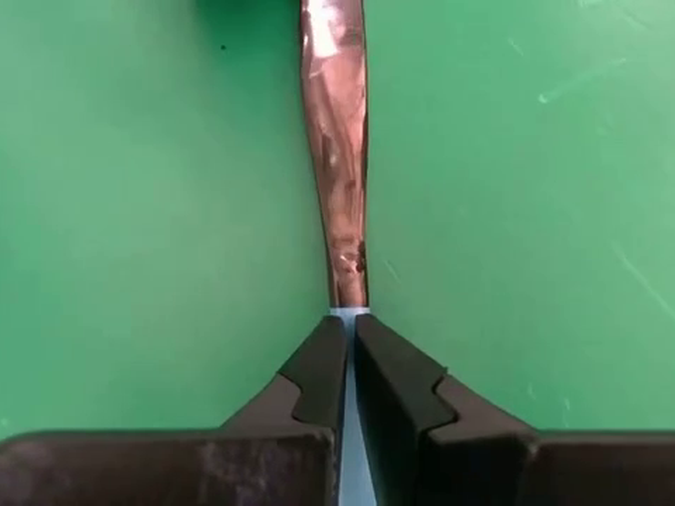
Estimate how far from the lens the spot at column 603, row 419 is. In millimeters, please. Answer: Approx. 113 mm
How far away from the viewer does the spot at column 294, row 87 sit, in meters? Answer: Approx. 0.127 m
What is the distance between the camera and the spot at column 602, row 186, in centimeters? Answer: Approx. 12.3 cm
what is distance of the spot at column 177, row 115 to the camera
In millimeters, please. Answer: Approx. 125 mm
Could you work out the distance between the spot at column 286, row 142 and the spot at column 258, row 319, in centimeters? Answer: Approx. 4.8 cm
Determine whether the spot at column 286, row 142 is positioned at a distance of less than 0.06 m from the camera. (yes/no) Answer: No
